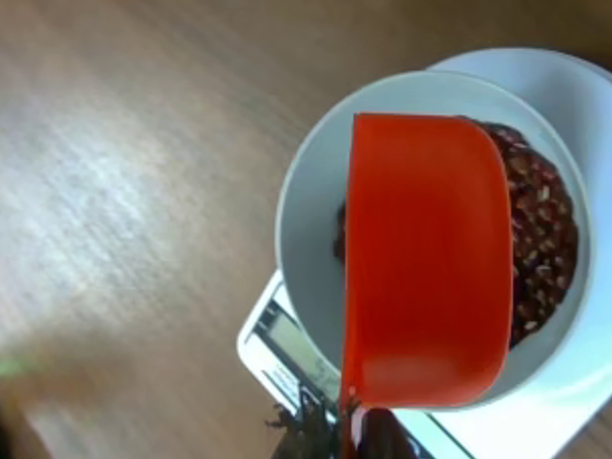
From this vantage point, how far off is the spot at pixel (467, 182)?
4.3 inches

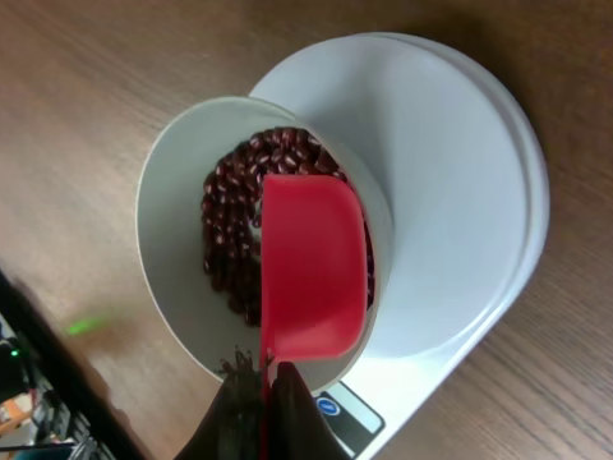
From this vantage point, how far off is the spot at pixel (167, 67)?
10.8 inches

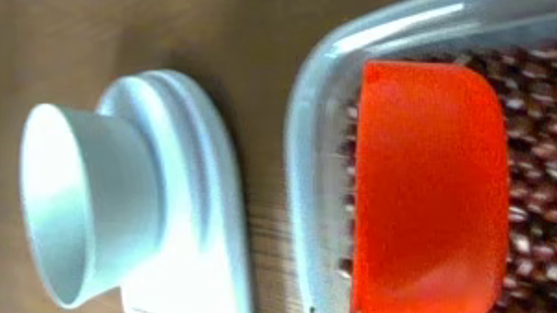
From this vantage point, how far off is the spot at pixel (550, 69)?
6.2 inches

